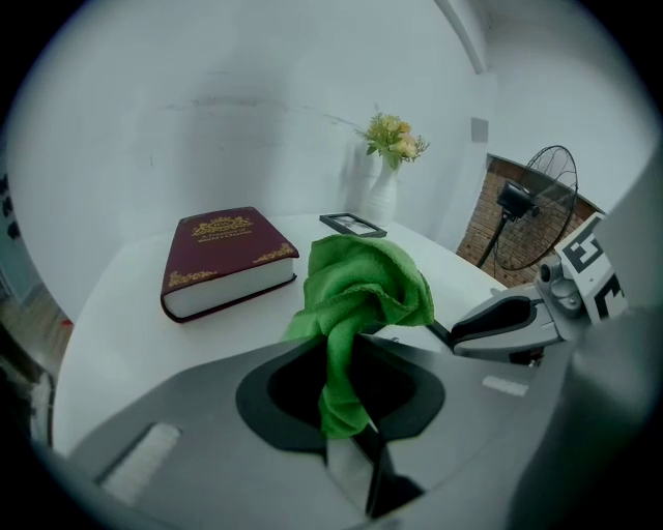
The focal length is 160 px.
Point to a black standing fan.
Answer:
(539, 198)

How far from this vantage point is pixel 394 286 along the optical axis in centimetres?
9.2

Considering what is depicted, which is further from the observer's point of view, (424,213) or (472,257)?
(472,257)

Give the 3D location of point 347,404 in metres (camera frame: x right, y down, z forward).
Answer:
(0.010, 0.098, 0.085)

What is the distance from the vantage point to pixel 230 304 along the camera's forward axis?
157 mm

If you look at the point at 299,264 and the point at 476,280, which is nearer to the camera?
the point at 299,264

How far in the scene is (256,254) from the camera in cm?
16.9

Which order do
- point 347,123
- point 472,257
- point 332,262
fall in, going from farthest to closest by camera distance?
point 472,257, point 347,123, point 332,262

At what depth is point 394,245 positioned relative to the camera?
10.2 cm

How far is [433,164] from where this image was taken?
707mm

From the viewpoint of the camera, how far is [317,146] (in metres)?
0.366

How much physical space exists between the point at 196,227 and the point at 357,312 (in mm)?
275

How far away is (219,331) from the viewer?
0.129m

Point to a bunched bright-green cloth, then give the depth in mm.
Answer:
[363, 281], 96 mm

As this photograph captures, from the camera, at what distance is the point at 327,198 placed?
1.549 ft

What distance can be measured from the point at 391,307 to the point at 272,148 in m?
0.413

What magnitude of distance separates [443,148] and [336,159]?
0.800m

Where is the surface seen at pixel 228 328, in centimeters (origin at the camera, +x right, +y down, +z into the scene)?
(-10.6, 6.7, 13.4)

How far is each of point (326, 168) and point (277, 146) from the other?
155 millimetres
